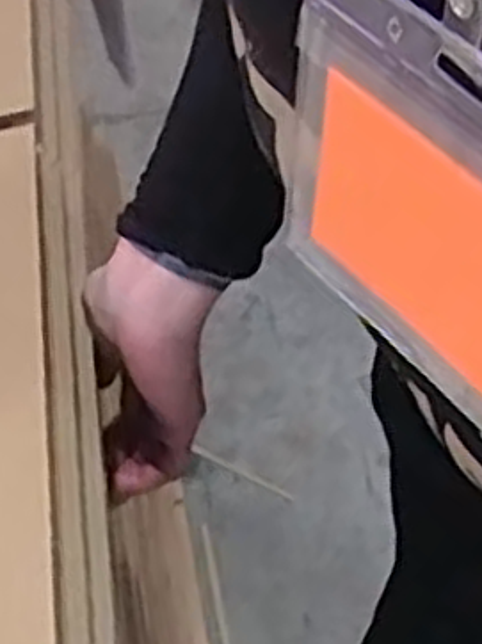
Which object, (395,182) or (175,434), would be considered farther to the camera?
(175,434)

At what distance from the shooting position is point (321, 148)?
0.272m

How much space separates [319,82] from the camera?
262mm

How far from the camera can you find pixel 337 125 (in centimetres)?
26.2

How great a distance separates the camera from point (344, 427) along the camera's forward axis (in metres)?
1.520

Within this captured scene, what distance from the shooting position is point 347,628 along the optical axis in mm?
1307

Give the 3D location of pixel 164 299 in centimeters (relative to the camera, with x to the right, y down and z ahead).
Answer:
(-3.7, -1.0, 54.3)

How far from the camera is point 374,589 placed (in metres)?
1.329

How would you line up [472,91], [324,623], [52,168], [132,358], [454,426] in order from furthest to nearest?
1. [324,623]
2. [52,168]
3. [132,358]
4. [454,426]
5. [472,91]

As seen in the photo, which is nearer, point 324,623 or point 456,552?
point 456,552

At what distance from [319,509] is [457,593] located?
0.332 metres

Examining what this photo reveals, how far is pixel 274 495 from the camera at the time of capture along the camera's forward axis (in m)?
1.486

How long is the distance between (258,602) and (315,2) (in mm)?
1204

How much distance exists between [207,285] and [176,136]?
0.071 m

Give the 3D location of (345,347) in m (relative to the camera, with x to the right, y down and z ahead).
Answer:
(0.152, 0.037, 1.606)

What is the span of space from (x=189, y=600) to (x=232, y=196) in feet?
2.608

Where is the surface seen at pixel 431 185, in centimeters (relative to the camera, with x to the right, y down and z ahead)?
(4.1, -2.9, 24.1)

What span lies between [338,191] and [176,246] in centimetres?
27.4

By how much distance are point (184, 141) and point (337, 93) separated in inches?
11.28

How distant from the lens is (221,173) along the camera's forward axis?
1.772 feet

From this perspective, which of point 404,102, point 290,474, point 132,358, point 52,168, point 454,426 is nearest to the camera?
point 404,102

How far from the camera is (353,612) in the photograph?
1.322m
